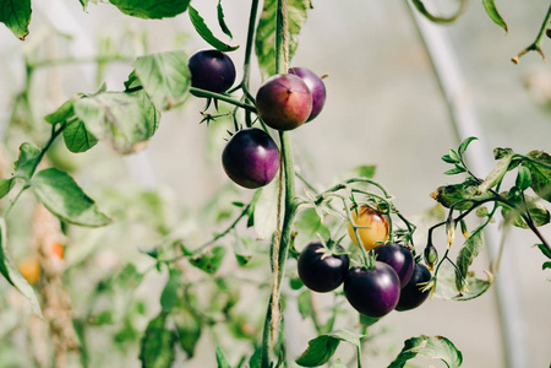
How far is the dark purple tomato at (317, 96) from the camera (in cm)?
94.3
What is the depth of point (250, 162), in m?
0.913
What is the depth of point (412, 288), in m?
0.961
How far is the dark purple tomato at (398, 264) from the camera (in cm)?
93.5
